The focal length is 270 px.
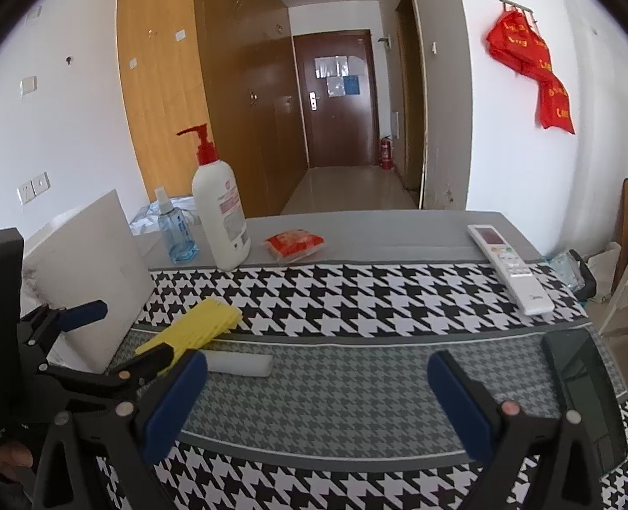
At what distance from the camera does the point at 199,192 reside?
29.6cm

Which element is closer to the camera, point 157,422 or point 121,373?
point 157,422

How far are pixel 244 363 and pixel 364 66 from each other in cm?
373.2

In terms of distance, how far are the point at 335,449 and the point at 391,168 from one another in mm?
3560

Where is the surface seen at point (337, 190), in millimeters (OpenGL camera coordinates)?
(252, 694, -2777)

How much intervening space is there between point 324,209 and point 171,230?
205.4 cm

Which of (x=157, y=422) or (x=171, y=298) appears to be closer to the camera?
(x=157, y=422)

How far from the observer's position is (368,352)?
8.53 inches

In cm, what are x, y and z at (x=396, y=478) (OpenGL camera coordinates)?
(5.4, -14.4, -12.0)

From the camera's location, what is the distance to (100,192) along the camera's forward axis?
105.7cm

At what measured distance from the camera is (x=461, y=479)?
107 millimetres

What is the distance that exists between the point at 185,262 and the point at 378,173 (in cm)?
313.3

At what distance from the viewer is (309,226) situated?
43.2cm

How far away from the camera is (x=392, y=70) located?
242.4 centimetres

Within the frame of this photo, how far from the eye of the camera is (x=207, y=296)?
1.019 feet

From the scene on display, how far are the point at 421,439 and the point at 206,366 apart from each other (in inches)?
5.96

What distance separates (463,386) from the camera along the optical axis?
0.072 meters

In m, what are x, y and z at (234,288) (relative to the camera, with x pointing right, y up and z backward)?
(-0.099, -0.041, -0.318)

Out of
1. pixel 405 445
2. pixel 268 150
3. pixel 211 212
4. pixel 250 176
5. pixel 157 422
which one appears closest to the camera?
pixel 157 422

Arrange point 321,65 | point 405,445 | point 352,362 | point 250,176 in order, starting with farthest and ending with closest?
point 321,65, point 250,176, point 352,362, point 405,445

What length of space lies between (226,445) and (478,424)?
176mm

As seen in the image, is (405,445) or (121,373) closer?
(121,373)

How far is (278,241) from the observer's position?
1.185 ft
